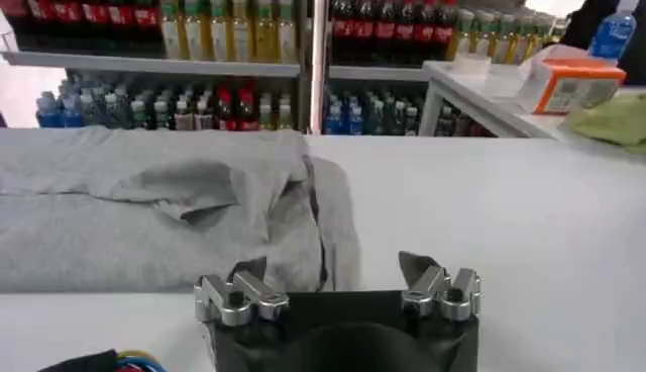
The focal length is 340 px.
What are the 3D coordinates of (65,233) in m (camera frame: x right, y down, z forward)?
(-0.213, 0.033, 0.269)

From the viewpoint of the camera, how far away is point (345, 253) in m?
0.27

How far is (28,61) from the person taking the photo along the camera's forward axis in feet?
3.30

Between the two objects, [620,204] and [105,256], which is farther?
[620,204]

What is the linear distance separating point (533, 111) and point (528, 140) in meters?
0.18

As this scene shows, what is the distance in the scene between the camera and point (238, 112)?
1.19 meters

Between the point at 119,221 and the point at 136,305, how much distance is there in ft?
0.33

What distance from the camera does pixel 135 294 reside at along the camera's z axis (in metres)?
0.22

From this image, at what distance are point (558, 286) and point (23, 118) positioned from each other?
2301 millimetres

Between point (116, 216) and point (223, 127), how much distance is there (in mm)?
953

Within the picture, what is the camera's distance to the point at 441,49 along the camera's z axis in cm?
118.7

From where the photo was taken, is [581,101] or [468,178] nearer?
[468,178]

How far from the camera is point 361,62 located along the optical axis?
1160 millimetres

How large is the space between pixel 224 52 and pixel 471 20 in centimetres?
85.0

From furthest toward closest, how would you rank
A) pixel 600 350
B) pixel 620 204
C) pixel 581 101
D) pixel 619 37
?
pixel 619 37 > pixel 581 101 > pixel 620 204 > pixel 600 350

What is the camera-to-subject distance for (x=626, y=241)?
31.7 centimetres

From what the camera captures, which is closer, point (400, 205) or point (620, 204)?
point (400, 205)

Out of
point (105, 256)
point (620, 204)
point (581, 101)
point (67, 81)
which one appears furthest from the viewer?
point (67, 81)

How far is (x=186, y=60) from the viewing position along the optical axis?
1.07 metres

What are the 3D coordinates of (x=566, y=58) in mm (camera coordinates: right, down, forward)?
(477, -266, 657)

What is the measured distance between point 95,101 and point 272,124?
23.14 inches

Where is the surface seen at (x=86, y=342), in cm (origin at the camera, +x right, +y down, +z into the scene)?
(-14.1, 8.7, 19.3)

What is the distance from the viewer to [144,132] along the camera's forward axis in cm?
43.8
